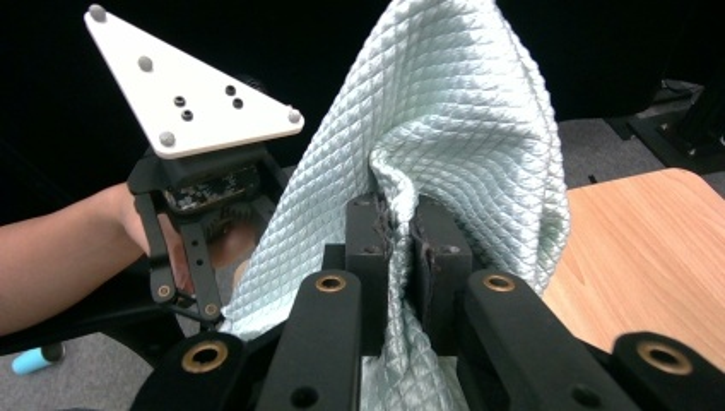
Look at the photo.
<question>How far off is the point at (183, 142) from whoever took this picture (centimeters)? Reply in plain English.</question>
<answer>In this image, the depth of the point at (183, 142) is roughly 14.1 cm.</answer>
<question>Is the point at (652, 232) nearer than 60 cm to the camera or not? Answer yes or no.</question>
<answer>yes</answer>
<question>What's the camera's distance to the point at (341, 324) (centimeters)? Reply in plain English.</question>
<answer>The camera is separated from the point at (341, 324) by 6.1 cm.</answer>
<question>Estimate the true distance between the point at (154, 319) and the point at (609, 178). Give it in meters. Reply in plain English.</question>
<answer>The distance of the point at (154, 319) from the point at (609, 178) is about 1.375 m.</answer>
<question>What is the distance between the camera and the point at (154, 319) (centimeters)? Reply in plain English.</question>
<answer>Measured from the camera, the point at (154, 319) is 41.0 cm away.</answer>
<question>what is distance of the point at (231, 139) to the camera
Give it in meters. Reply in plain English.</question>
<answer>From the lens, the point at (231, 139) is about 0.149 m away.</answer>
